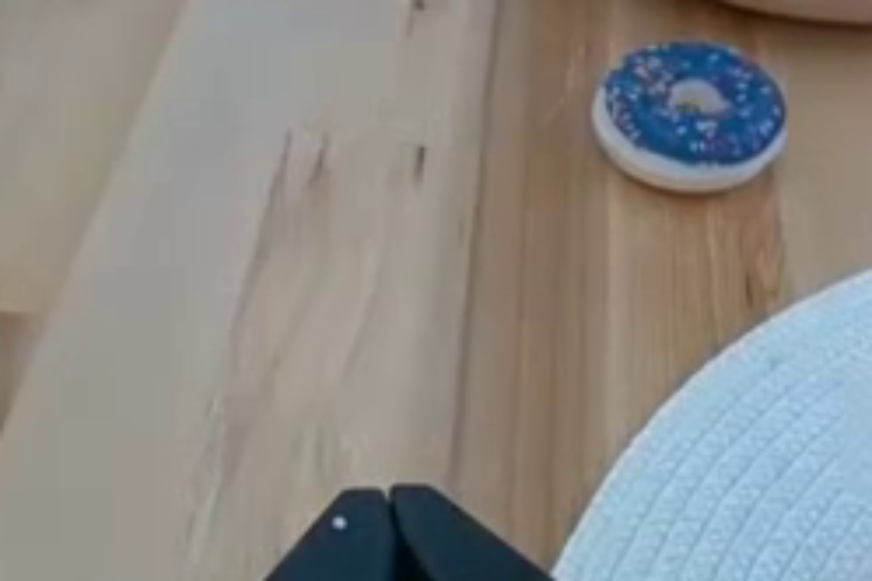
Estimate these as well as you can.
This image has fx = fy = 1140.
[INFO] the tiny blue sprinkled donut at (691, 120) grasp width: 5 centimetres
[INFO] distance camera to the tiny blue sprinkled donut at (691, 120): 29 centimetres
